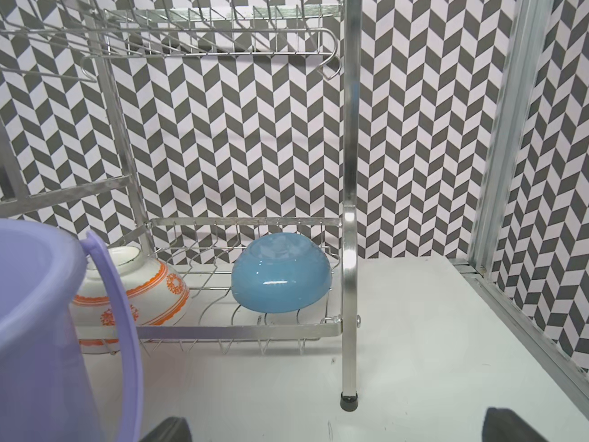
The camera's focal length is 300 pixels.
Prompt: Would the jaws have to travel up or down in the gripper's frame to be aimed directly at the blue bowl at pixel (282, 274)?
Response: down

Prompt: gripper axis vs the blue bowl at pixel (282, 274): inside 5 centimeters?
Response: nope

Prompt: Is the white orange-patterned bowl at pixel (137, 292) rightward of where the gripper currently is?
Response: nope

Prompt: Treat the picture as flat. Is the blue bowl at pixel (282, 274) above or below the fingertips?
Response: above

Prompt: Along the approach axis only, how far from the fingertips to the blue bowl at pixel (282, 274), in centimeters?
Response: approximately 19.7 centimeters

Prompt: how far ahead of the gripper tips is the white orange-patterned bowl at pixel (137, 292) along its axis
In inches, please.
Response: approximately 6.3 inches

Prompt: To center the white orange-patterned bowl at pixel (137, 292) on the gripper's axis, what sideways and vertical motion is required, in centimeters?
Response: 16.1 centimeters to the left and 6.0 centimeters down

